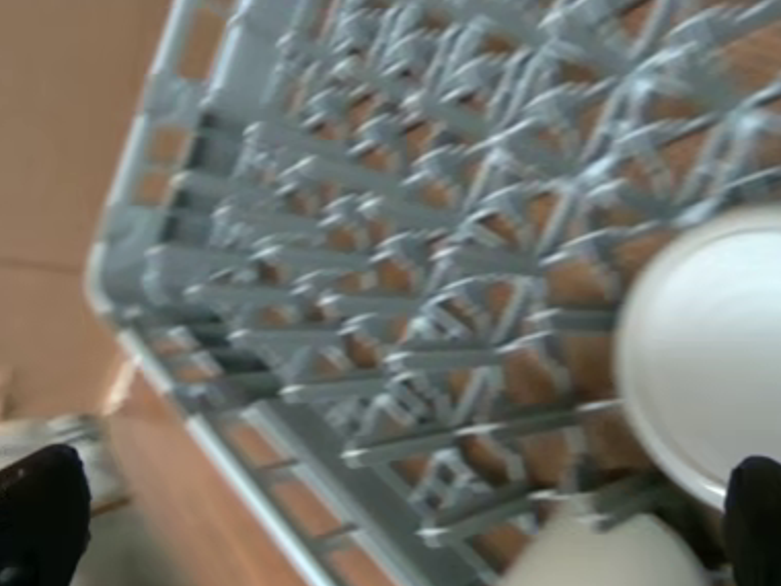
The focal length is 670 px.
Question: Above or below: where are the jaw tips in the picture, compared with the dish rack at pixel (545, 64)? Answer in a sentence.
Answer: The jaw tips appear below the dish rack at pixel (545, 64) in the picture.

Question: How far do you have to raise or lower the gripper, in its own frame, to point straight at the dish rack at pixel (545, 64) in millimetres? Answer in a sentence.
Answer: In the end effector's frame, the dish rack's up/down displacement from the approach line is 5 mm up.

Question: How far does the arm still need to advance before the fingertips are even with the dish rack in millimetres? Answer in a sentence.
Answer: Projected onto the approach axis, the distance from the fingertips to the dish rack comes to 288 mm.

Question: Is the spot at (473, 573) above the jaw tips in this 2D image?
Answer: No.

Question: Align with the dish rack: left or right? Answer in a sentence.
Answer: For alignment with the dish rack, the direction of travel is right.

